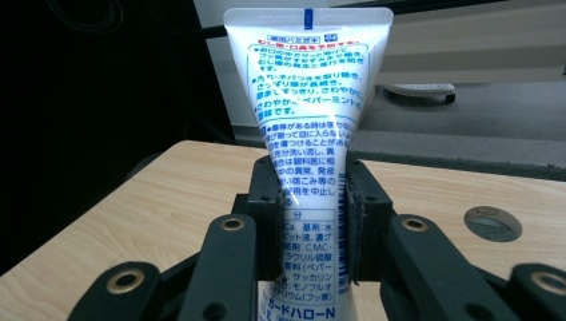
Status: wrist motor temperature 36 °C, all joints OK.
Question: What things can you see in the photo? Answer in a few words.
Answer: A toothpaste tube, black gripper fingers, a wooden tabletop

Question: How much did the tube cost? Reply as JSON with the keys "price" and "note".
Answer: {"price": null, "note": "The photo doesn't show what the tube cost, so I can't tell."}

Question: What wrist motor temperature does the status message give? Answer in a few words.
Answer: 36 °C

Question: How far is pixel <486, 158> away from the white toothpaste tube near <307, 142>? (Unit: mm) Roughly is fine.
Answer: Somewhere around 1463 millimeters.

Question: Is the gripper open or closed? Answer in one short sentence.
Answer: The gripper is closed around the tube.

